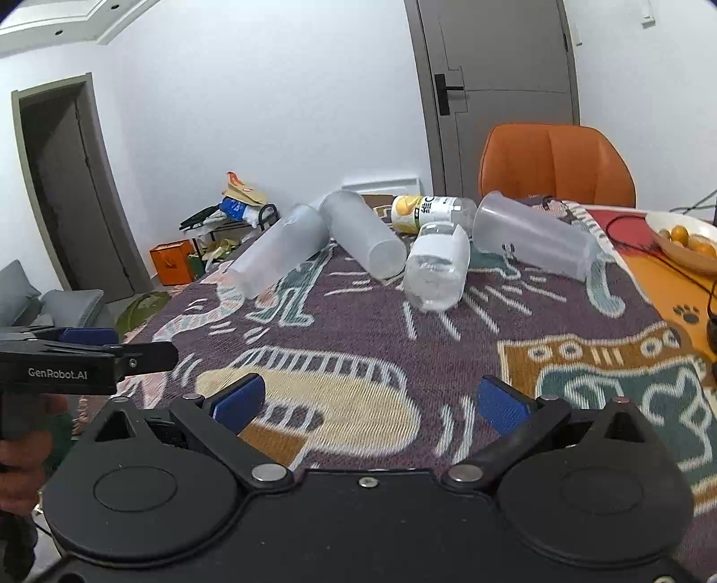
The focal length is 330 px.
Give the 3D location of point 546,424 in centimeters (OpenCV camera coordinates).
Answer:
(4.5, 3.3, 7.1)

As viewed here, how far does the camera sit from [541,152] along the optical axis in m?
0.761

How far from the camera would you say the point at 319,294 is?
15.88 inches

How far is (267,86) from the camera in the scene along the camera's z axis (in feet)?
5.264

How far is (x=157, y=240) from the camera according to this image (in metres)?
2.315

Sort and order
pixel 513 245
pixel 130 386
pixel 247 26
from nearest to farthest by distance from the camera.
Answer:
1. pixel 130 386
2. pixel 513 245
3. pixel 247 26

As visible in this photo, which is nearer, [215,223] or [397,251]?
[397,251]

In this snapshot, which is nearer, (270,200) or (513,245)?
(513,245)

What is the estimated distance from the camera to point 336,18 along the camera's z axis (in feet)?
4.378

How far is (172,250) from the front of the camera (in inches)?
86.67

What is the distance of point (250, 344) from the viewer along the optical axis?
337 millimetres

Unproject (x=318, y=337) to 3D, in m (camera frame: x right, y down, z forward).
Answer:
(-0.048, 0.042, 0.328)

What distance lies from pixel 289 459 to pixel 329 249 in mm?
348

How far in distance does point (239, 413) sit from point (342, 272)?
0.344 metres

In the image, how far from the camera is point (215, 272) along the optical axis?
0.526 m

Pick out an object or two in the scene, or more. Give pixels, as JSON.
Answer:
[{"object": "clear water bottle", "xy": [437, 267]}]

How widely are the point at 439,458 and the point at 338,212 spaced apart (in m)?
0.366

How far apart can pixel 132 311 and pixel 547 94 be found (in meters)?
3.104
